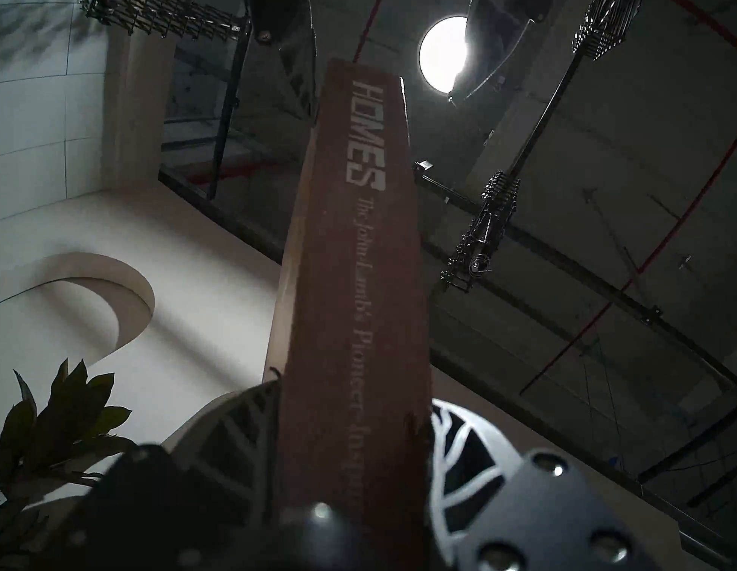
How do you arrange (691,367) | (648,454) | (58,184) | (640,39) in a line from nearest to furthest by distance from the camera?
(58,184) < (640,39) < (691,367) < (648,454)

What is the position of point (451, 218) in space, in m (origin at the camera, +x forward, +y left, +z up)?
(3.943, -0.895, 0.709)

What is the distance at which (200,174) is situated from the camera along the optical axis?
12.490ft

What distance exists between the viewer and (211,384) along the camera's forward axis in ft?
5.296

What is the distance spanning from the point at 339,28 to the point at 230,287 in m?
2.984

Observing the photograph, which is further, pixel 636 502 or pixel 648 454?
pixel 648 454

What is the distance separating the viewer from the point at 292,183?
4342 millimetres

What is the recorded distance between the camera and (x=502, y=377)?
4268 millimetres

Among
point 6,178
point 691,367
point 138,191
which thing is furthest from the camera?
point 691,367

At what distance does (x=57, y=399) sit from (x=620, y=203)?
175.12 inches

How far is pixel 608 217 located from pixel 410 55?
2542 millimetres

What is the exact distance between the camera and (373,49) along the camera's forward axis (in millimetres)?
3503

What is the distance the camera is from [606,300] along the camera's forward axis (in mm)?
3555

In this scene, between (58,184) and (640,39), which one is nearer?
(58,184)

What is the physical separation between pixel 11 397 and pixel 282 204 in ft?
11.767

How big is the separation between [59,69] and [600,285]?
3.058 meters

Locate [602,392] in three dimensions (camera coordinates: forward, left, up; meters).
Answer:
(3.868, -2.593, -1.166)

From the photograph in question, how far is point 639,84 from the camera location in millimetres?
3005

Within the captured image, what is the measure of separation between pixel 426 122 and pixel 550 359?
9.483 ft

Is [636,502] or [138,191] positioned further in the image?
[138,191]

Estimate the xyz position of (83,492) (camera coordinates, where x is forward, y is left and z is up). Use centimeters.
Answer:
(106.2, 98.8, -72.6)

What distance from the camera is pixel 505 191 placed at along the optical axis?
1198 mm

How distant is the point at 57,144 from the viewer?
1.828 metres
